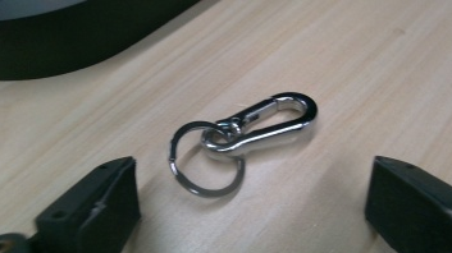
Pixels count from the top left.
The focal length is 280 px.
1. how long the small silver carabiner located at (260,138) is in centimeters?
5.0 cm.
